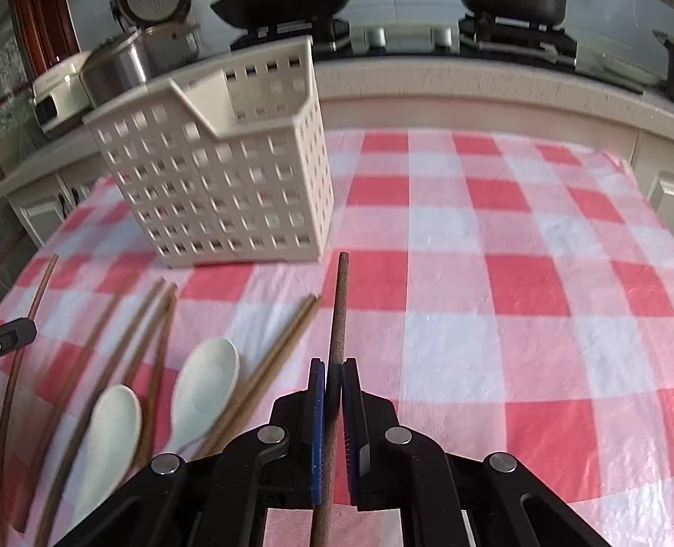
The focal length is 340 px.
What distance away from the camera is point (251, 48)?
53.9cm

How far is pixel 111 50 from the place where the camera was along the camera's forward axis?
517 millimetres

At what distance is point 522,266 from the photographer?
0.707ft

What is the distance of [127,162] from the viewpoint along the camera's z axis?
7.44 inches

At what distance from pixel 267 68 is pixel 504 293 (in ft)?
0.75

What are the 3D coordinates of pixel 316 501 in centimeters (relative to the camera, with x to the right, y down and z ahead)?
(-0.4, 4.7, 5.8)

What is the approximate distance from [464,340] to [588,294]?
0.11m

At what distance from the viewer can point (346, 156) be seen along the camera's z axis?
0.37 metres

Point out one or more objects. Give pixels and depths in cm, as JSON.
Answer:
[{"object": "basket", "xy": [228, 168], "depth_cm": 19.1}, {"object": "kitchen counter", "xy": [489, 80], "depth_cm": 32.9}]

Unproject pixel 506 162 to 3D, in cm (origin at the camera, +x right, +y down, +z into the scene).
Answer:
(18.9, -12.5, 32.8)

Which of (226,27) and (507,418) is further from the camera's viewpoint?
(226,27)

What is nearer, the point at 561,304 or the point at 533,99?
the point at 561,304

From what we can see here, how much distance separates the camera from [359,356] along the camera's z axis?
0.604ft

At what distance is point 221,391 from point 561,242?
268 millimetres

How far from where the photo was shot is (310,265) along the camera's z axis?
9.61 inches

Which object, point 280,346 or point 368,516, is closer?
point 368,516

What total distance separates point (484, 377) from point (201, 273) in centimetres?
21.7

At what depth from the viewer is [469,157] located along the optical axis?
34.2 centimetres
